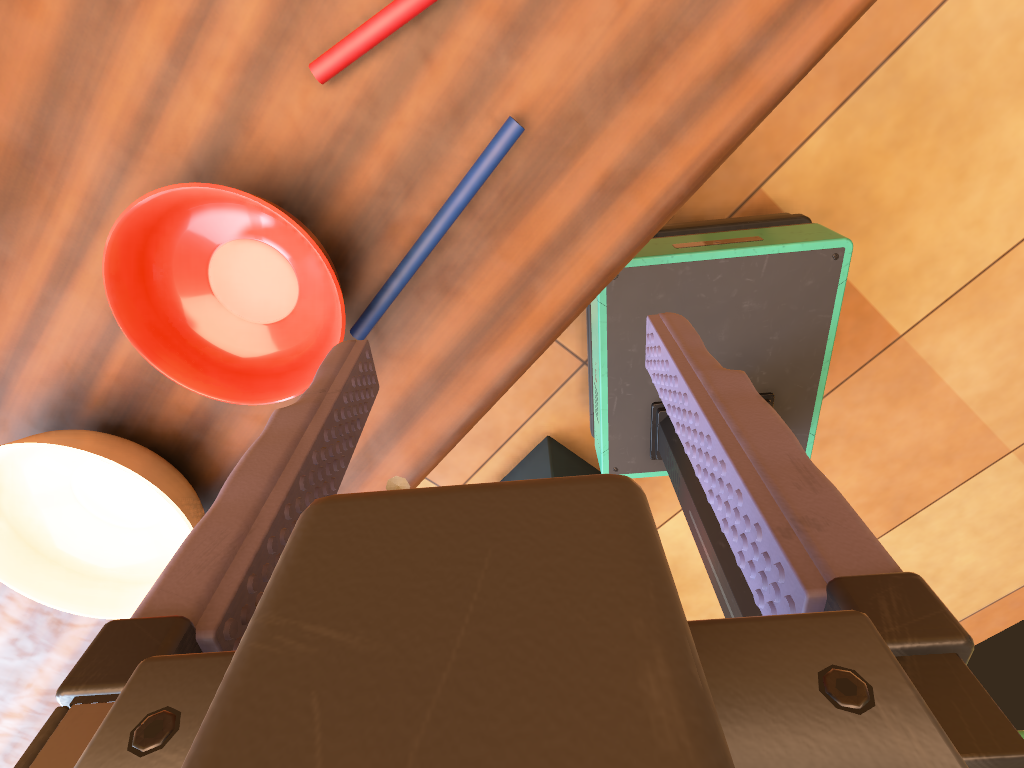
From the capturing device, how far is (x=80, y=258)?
0.382m

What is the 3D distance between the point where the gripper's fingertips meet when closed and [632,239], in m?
0.242

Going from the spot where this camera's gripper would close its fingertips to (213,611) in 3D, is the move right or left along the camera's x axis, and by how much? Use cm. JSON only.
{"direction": "left", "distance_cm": 4.3}

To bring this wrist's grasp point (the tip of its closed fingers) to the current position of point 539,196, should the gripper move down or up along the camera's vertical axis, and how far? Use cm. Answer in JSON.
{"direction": "up", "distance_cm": 11.2}

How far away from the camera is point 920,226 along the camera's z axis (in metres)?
1.092

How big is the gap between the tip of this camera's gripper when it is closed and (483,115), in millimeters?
231

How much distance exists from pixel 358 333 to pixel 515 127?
0.567ft

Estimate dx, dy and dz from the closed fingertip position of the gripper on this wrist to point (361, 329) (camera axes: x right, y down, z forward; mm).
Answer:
(-105, -29, 228)

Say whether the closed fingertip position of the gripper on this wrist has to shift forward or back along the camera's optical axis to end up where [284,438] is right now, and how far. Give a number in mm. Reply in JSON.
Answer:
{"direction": "back", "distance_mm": 48}

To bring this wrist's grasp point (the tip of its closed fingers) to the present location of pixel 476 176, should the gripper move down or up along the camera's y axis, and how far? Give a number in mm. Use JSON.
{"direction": "up", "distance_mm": 118}

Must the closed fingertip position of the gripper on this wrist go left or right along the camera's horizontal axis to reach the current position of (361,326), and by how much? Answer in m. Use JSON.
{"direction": "left", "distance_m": 0.105}

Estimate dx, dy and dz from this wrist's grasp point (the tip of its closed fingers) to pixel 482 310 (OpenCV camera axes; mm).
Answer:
(-20, -43, 234)

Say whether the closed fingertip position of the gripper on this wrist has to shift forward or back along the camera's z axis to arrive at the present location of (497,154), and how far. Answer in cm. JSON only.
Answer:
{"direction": "forward", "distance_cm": 17.3}

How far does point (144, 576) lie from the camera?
0.491m

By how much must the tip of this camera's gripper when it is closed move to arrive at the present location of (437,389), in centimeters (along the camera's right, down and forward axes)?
(-5.6, 1.4, 26.5)

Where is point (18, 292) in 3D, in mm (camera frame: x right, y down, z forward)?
(-345, -64, 393)

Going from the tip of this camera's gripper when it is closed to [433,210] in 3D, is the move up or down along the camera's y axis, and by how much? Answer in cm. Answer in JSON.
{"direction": "up", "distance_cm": 10.4}

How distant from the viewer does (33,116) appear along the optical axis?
0.339 m
